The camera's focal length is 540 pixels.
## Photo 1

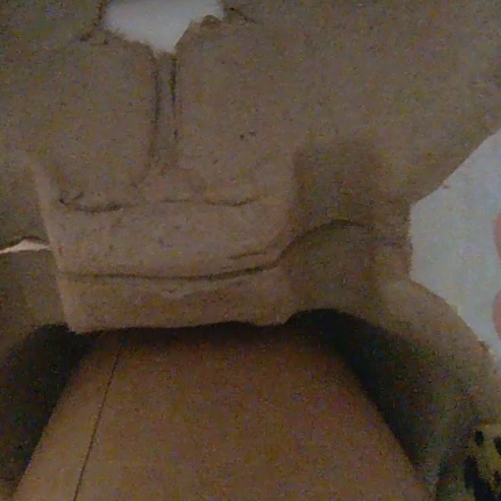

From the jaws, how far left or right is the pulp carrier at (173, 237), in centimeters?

left: 0.5 cm

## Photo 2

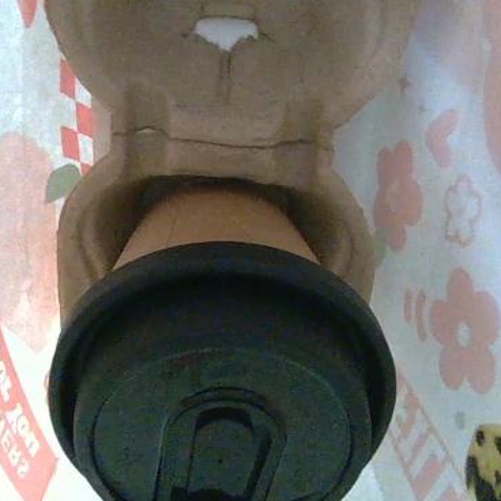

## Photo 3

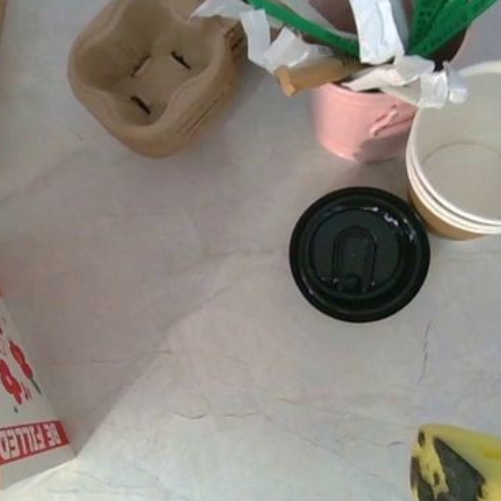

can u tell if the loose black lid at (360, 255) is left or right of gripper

right

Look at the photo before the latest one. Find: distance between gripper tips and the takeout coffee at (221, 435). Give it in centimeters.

3.5 cm

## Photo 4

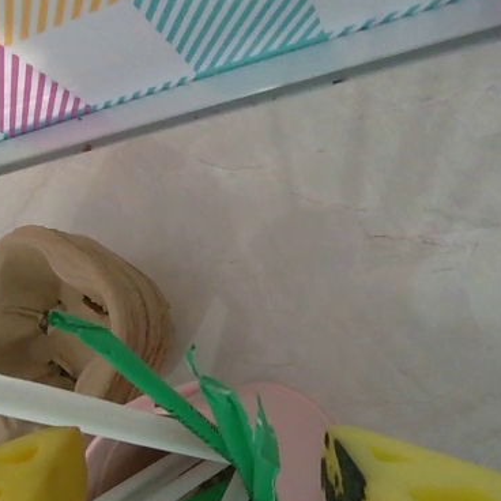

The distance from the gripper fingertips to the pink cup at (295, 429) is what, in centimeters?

18.9 cm

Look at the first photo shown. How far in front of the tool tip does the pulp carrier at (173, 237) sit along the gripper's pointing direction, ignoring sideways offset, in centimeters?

0.6 cm

